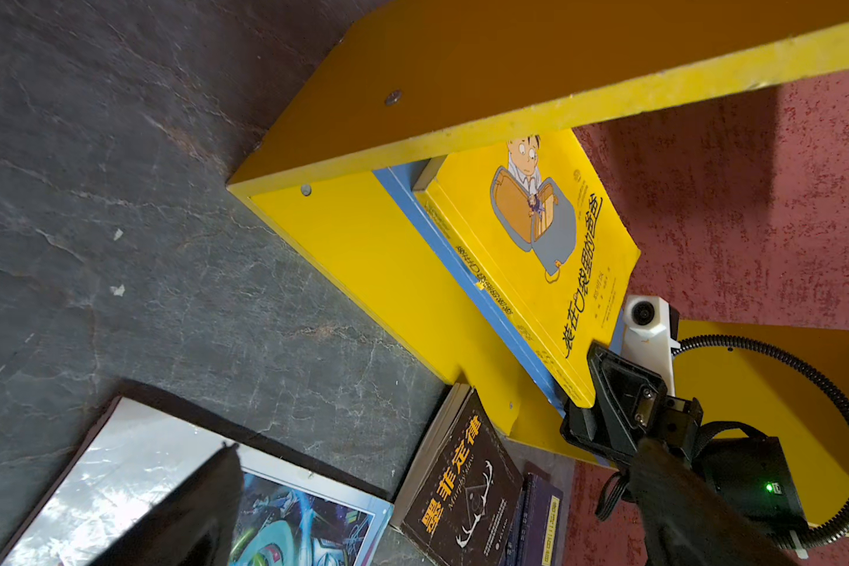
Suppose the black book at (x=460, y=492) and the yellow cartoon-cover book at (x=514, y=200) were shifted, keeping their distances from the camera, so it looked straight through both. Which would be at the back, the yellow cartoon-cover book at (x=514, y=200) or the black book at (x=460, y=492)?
the black book

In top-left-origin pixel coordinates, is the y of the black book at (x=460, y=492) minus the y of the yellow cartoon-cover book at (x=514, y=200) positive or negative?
positive

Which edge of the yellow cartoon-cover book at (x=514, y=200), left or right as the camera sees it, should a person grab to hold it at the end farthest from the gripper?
right

